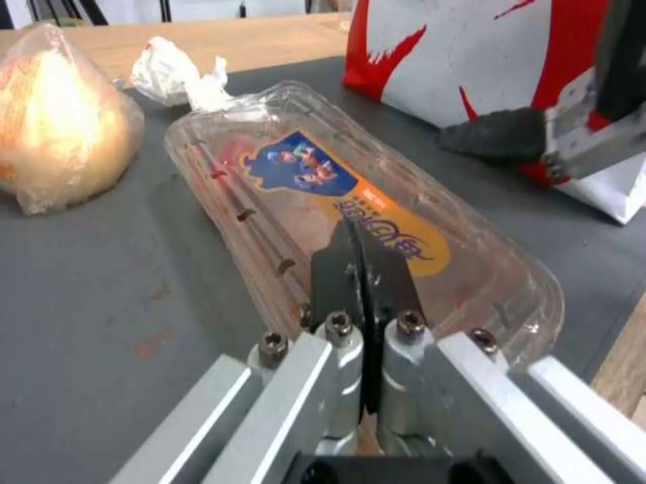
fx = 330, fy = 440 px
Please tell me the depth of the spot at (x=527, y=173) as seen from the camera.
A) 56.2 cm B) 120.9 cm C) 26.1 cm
C) 26.1 cm
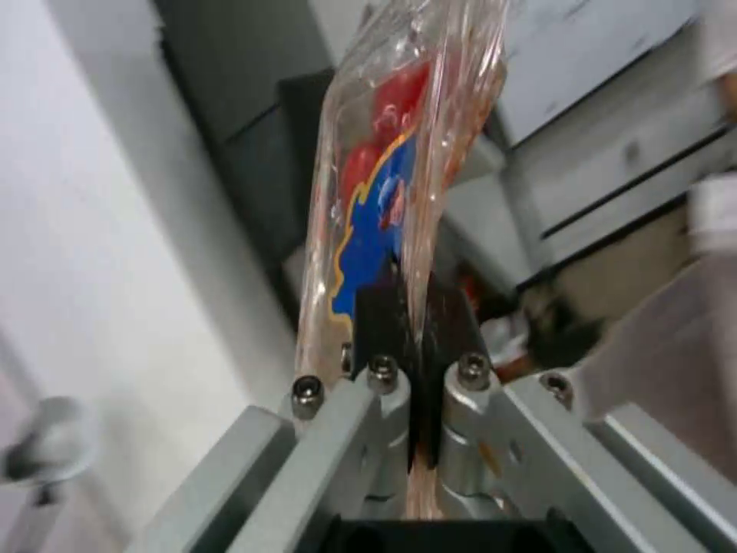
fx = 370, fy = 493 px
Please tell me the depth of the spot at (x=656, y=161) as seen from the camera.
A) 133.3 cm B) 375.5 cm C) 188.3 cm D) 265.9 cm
D) 265.9 cm
